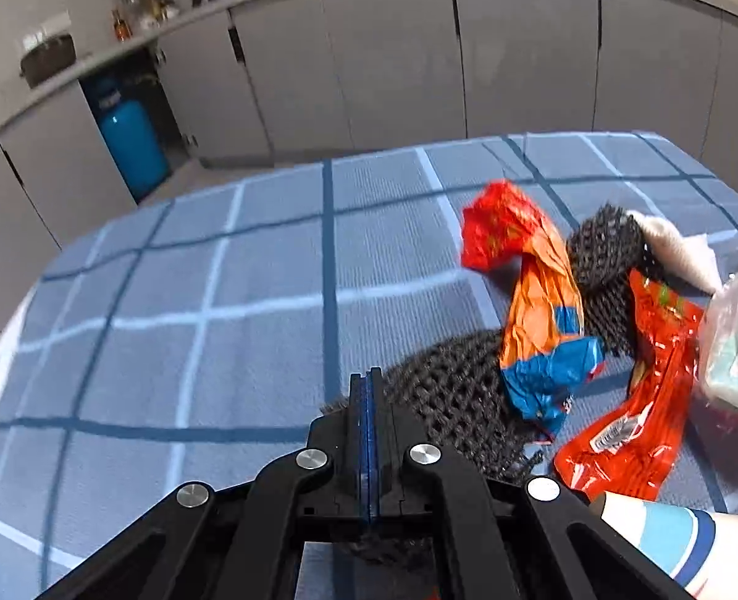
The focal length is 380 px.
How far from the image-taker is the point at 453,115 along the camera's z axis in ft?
3.79

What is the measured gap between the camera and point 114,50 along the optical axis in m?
1.05

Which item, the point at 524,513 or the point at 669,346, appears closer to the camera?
the point at 524,513

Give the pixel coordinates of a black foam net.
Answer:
(456,395)

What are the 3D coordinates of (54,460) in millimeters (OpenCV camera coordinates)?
(-253, 134, 210)

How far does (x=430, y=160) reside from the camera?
1.297 ft

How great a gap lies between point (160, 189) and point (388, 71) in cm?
117.0

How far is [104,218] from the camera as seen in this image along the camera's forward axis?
1.26 metres

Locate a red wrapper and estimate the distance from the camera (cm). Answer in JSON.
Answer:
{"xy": [635, 407], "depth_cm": 16.8}

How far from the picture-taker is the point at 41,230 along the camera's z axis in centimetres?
100.1

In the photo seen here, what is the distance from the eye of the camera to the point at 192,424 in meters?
0.23

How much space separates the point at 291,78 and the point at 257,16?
0.28 metres

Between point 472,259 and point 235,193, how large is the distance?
0.30 m

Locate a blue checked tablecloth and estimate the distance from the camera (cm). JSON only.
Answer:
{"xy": [215, 326], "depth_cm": 28.6}

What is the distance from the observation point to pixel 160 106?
152.5cm

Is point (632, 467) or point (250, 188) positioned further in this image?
point (250, 188)

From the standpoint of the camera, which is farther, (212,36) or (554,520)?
(212,36)

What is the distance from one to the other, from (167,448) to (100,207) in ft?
4.84

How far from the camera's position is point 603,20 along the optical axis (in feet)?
2.34

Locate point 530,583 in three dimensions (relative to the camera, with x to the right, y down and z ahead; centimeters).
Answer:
(3.0, 5.3, 5.2)
